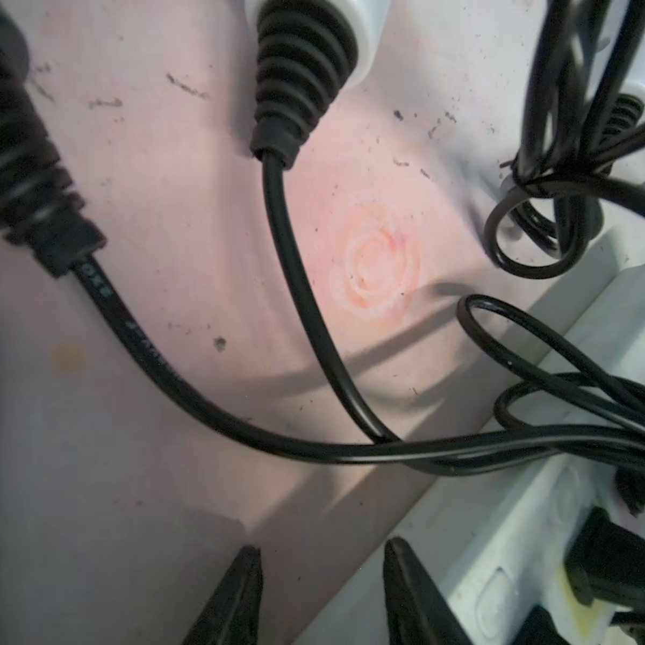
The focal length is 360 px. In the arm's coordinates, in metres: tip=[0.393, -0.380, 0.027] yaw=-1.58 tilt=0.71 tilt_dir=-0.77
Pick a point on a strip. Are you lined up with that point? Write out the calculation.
Strip: at (517, 536)
Going straight down, the gripper lands at: (307, 535)
Error right in the image ≈ 0.054 m
Error up in the image ≈ -0.002 m
Image right, in the arm's axes = (cos(yaw), sin(yaw)) = (cos(-1.58), sin(-1.58)) = (-0.009, -1.000)
Image up, in the arm's axes = (-sin(yaw), cos(yaw)) = (1.000, -0.009)
Move = error right × image right + error up × image up = 0.054 × (-0.009, -1.000) + (-0.002) × (1.000, -0.009) = (-0.002, -0.054) m
New position = tip + move = (0.393, -0.380) + (-0.002, -0.054) = (0.391, -0.434) m
Length of the move = √((-0.002)² + (-0.054)²) = 0.054 m
Lined up (within 0.02 m)? 0.054 ≥ 0.02, so no
